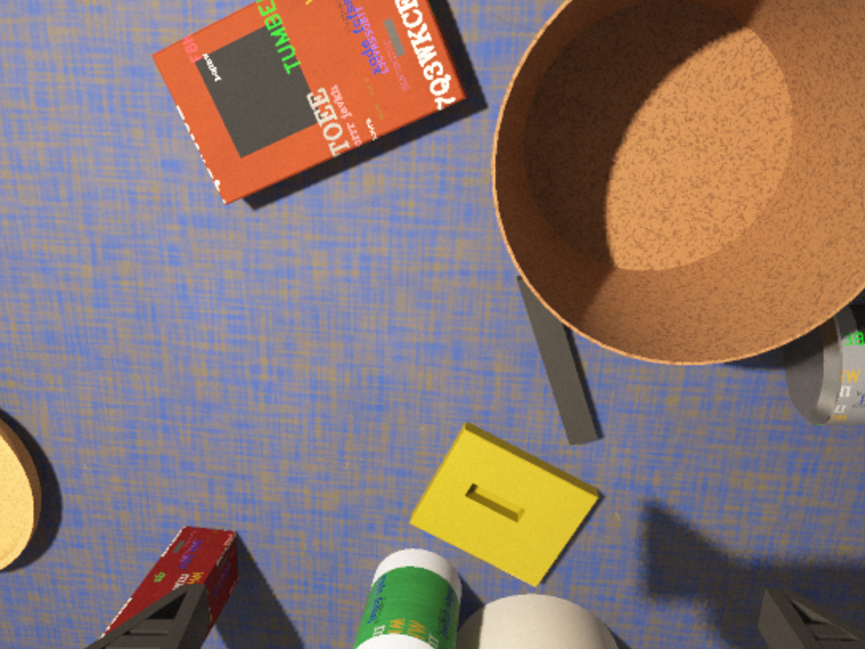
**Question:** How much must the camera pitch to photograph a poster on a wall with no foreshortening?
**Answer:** approx. 71 deg

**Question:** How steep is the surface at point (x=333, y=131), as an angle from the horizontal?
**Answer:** approx. 0 deg

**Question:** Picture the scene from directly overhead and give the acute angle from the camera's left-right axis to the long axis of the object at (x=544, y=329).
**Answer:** approx. 71 deg

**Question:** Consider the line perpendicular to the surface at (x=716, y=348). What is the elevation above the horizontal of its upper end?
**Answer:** approx. 1 deg

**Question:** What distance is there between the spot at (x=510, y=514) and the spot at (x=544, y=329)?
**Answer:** approx. 96 mm

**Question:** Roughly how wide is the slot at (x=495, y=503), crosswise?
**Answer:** approx. 8 mm

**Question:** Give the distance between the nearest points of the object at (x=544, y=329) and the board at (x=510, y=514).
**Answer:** approx. 16 mm

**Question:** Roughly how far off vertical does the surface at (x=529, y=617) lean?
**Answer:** approx. 4 deg

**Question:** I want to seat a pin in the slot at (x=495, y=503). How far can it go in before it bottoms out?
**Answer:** approx. 8 mm

